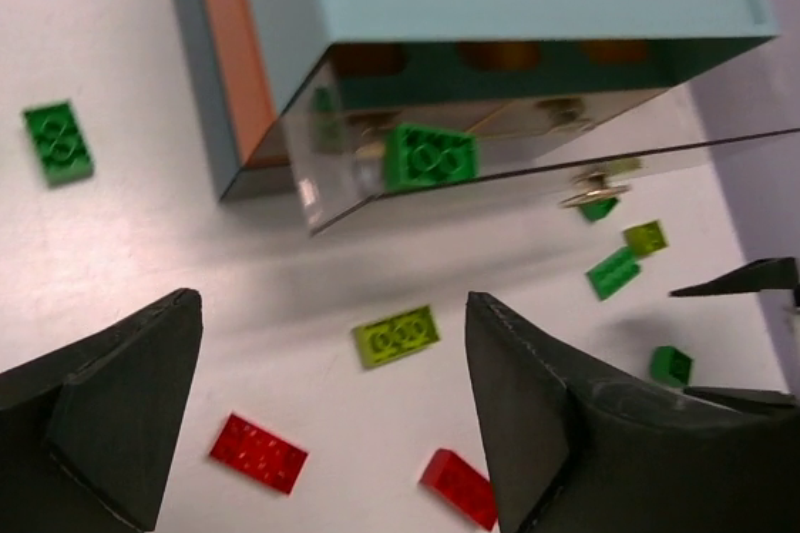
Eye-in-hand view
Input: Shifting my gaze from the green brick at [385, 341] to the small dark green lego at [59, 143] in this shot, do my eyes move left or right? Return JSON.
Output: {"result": "left"}
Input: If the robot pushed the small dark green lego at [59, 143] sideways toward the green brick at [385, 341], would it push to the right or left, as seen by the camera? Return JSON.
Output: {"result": "right"}
